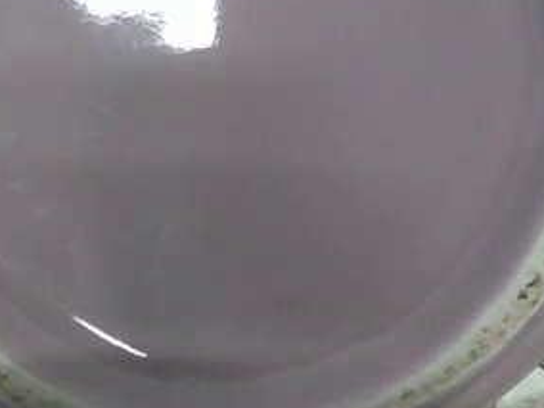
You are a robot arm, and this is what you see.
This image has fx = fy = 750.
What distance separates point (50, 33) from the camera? Approximately 7.9 cm.
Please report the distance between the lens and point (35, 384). Approximately 7.7 cm.
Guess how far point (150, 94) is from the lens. Approximately 7.9 cm.
